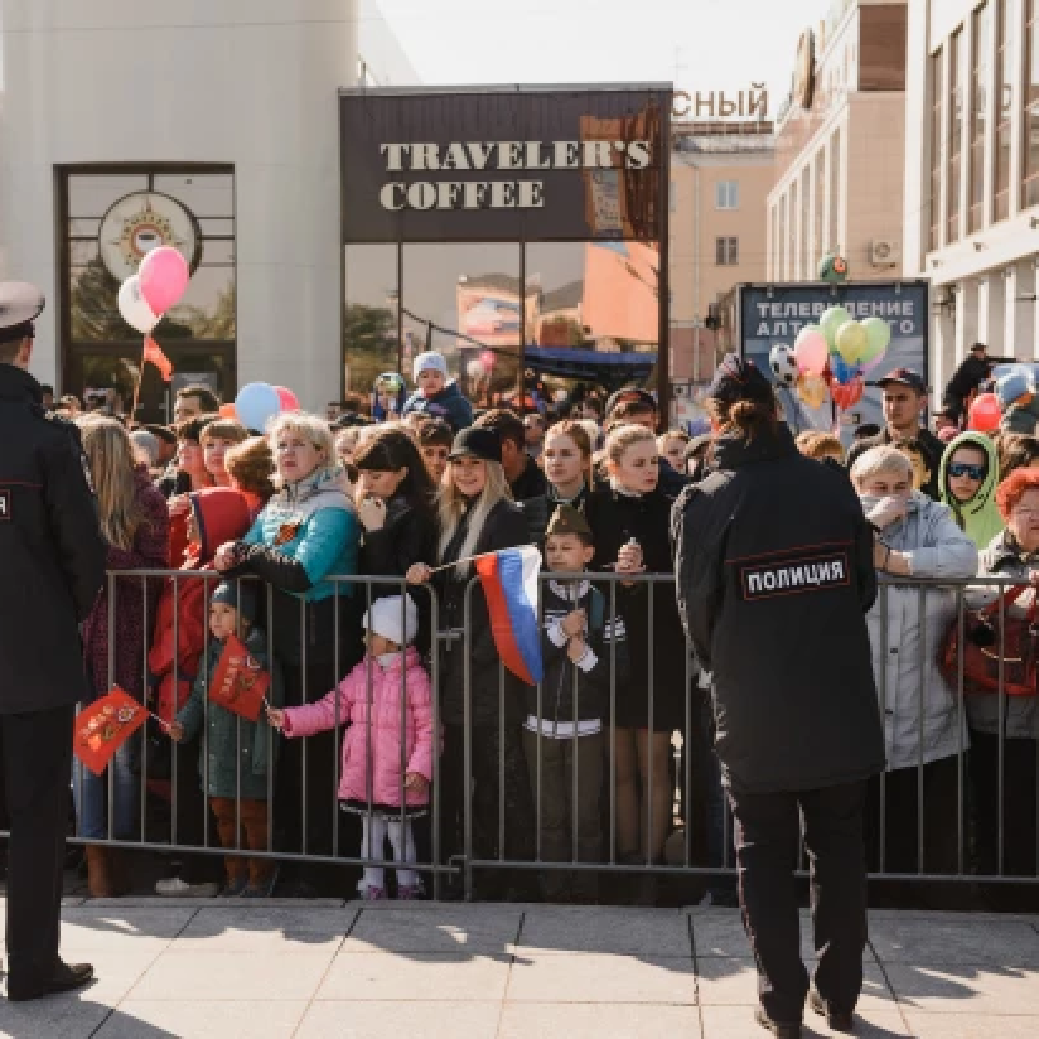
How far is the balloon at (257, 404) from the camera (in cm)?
1048.0
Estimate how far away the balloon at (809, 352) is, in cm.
1370.3
